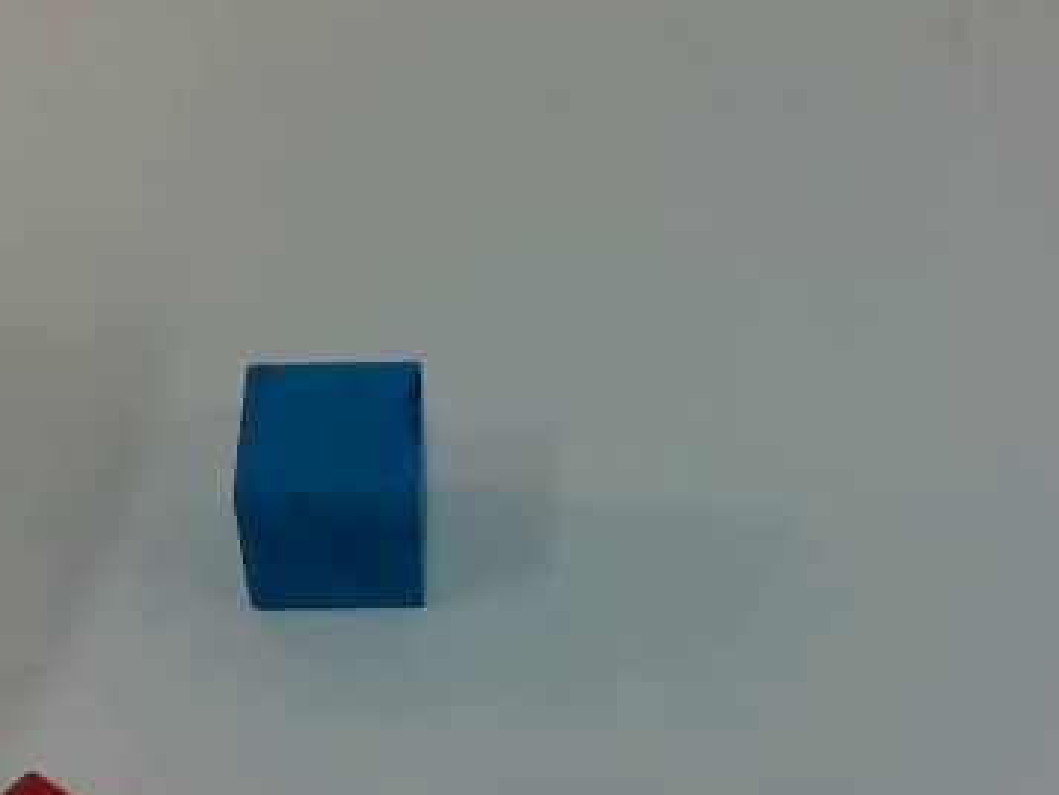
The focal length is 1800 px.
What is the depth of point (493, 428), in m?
0.556
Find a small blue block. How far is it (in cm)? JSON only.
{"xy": [333, 493], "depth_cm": 47.0}
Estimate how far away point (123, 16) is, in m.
0.703
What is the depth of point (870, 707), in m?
0.485
